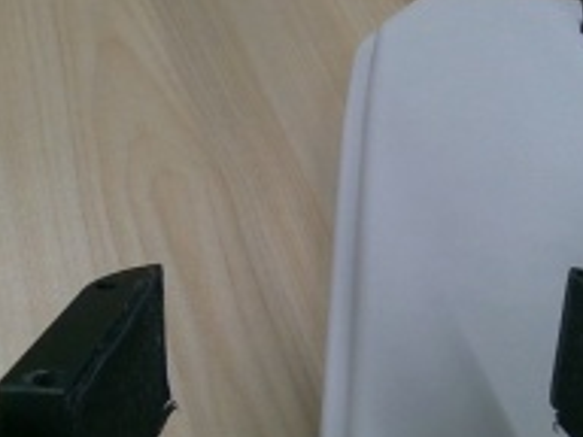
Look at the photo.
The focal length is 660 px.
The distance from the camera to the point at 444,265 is 14 cm.
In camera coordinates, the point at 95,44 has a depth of 20 cm.
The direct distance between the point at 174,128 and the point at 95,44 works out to 4 cm.
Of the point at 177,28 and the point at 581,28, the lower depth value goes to the point at 581,28.
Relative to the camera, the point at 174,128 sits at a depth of 19 cm.
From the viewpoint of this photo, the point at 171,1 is 21 cm away.
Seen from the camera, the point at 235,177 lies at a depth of 18 cm.
